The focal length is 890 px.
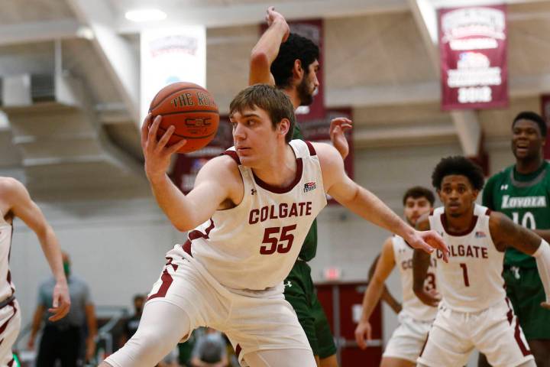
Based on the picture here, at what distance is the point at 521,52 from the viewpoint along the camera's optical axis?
48.5 feet

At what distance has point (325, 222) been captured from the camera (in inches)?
740

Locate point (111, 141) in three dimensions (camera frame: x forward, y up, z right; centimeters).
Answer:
(1827, 85, -336)

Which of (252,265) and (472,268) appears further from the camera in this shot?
(472,268)

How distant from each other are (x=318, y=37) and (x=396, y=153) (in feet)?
20.3

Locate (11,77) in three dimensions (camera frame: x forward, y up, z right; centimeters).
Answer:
(1588, 188, -470)

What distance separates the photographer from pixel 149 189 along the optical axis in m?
19.4

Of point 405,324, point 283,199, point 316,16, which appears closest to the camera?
point 283,199

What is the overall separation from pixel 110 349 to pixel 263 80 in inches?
495

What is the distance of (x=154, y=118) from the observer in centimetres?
362

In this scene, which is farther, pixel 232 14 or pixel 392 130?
pixel 392 130

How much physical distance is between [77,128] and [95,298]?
4.16 meters

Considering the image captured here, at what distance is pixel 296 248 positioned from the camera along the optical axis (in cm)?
445

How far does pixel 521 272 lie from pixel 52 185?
14179mm

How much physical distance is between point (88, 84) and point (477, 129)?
7373 millimetres

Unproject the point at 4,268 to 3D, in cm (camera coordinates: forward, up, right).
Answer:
(550, -53, -167)

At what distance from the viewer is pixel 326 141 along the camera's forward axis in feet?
47.2

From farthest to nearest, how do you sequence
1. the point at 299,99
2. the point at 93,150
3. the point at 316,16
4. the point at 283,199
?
the point at 93,150 > the point at 316,16 > the point at 299,99 > the point at 283,199

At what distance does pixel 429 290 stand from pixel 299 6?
6.71 m

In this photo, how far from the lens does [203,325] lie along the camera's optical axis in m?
4.31

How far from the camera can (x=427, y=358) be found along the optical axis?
596cm

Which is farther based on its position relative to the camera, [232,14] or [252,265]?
[232,14]

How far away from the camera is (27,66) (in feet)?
53.4
